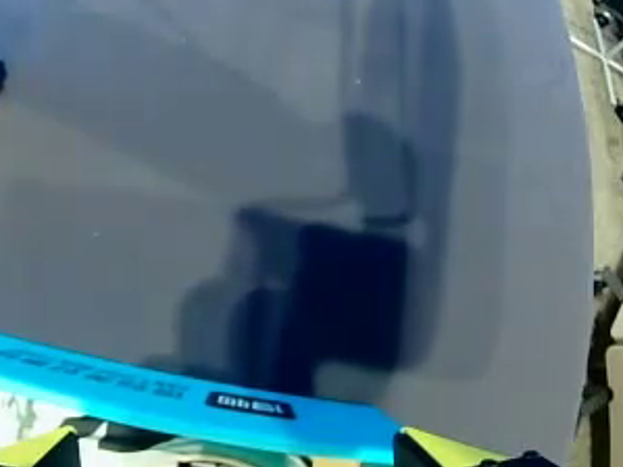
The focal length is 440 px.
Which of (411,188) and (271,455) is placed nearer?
(271,455)

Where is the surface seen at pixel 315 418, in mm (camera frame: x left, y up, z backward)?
(-5, -117, -264)

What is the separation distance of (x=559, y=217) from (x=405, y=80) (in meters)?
0.211

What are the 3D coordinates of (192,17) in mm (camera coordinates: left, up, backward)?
(111, 220, -395)

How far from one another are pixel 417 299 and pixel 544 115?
0.867 ft

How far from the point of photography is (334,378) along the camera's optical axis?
1.138 ft

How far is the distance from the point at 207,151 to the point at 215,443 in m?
0.238

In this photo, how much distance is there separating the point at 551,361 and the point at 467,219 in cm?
16.6

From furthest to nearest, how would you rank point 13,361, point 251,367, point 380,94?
point 380,94 → point 251,367 → point 13,361

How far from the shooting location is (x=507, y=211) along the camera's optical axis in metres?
0.402

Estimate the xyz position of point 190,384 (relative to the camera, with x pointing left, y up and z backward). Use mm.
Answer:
(86, -109, -296)

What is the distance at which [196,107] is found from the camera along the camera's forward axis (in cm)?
37.6

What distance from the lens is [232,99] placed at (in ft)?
1.253

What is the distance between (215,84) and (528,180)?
32.0 centimetres

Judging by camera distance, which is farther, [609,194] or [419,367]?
[609,194]

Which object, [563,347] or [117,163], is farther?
[563,347]

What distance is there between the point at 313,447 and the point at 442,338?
199 millimetres

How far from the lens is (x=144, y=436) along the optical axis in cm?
24.3

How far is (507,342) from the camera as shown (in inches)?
14.82

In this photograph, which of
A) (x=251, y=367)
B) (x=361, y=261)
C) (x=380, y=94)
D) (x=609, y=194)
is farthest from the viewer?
(x=609, y=194)

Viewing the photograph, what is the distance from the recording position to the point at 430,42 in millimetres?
428

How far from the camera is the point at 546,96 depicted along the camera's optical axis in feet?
1.449

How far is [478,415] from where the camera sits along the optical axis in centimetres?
35.9
